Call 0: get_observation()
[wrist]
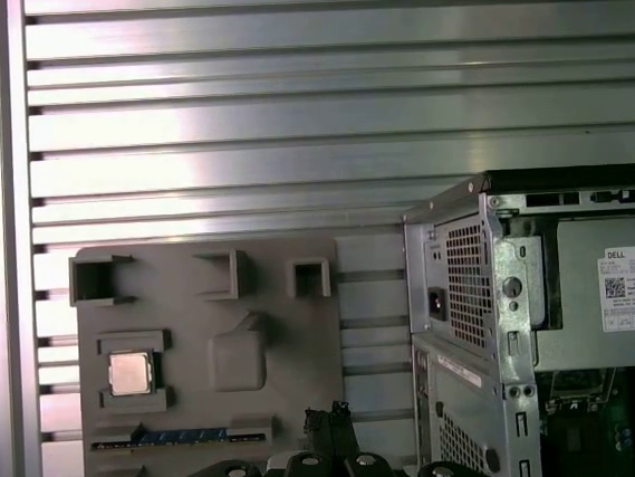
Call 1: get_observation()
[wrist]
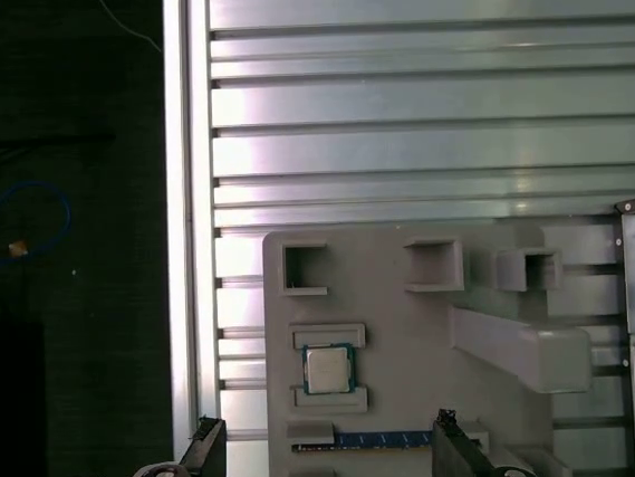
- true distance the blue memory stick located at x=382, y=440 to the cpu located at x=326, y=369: 6.7 cm
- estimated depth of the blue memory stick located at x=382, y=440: 32.0 cm
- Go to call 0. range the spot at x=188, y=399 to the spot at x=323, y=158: 23.5 cm
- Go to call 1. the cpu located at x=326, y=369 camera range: 32.2 cm
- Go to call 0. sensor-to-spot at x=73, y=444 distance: 35.8 cm
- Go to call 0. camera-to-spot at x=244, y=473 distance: 10.2 cm
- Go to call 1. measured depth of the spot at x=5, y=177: 121.1 cm
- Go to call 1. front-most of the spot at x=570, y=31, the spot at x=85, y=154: the spot at x=570, y=31
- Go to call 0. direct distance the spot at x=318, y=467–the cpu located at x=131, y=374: 29.1 cm
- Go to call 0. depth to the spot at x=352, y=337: 37.7 cm
